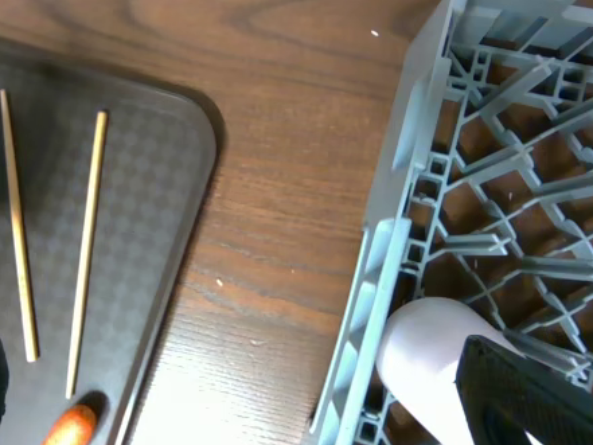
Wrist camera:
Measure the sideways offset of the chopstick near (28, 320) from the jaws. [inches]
7.1 inches left.

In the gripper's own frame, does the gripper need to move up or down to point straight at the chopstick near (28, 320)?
Down.

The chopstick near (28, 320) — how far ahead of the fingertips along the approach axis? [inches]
Approximately 9.0 inches.

